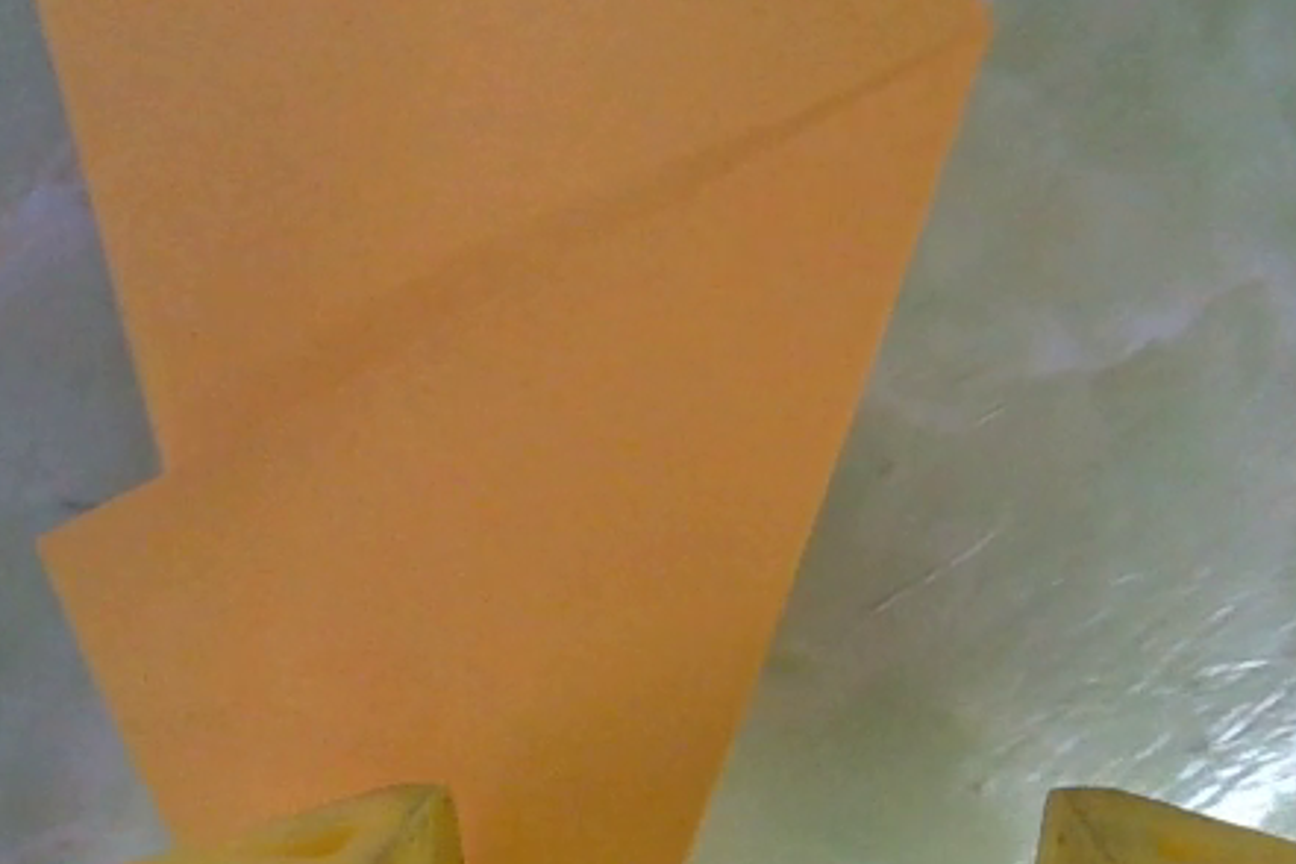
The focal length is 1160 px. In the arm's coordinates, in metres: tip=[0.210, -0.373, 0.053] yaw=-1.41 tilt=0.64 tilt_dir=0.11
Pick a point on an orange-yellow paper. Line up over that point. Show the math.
Orange-yellow paper: pixel (515, 60)
Going straight down, the gripper lands at: (738, 715)
Offset right in the image ≈ -0.027 m
Offset up in the image ≈ 0.074 m
Image right, in the arm's axes = (cos(yaw), sin(yaw)) = (cos(-1.41), sin(-1.41)) = (0.160, -0.987)
Image up, in the arm's axes = (-sin(yaw), cos(yaw)) = (0.987, 0.160)
Move = offset right × image right + offset up × image up = -0.027 × (0.160, -0.987) + 0.074 × (0.987, 0.160) = (0.069, 0.038) m
New position = tip + move = (0.210, -0.373) + (0.069, 0.038) = (0.279, -0.335) m
Distance to move = √(0.069² + 0.038²) = 0.079 m
Lined up already (within 0.02 m)? 0.079 ≥ 0.02, so no
